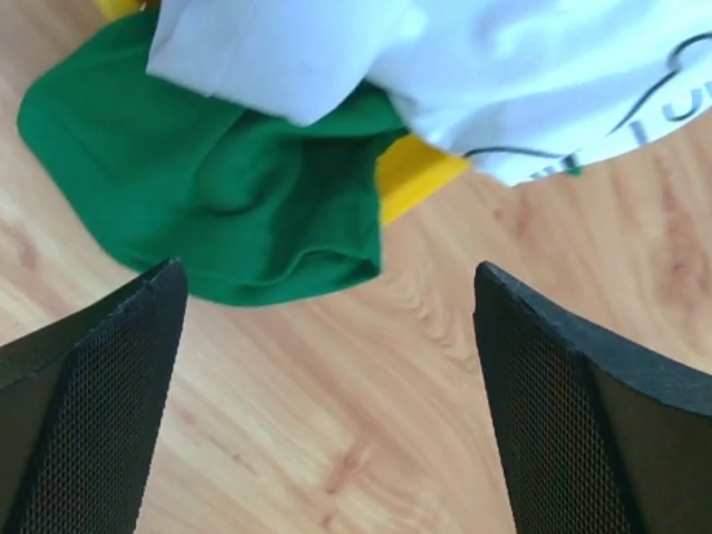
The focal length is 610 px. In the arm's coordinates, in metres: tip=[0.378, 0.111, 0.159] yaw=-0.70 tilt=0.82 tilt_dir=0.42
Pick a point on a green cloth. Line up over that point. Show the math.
Green cloth: at (264, 202)
Where the gripper would land: (241, 231)
Error right in the image ≈ 0.009 m
Error up in the image ≈ 0.009 m
Image right, in the arm's axes = (cos(yaw), sin(yaw)) = (cos(-0.70), sin(-0.70)) = (0.765, -0.644)
Image up, in the arm's axes = (-sin(yaw), cos(yaw)) = (0.644, 0.765)
Move = error right · image right + error up · image up = 0.009 · (0.765, -0.644) + 0.009 · (0.644, 0.765) = (0.013, 0.001) m
New position = tip + move = (0.378, 0.111) + (0.013, 0.001) = (0.391, 0.112) m
Length of the move = √(0.013² + 0.001²) = 0.013 m
Lined up already (within 0.02 m)? 0.013 < 0.02, so yes
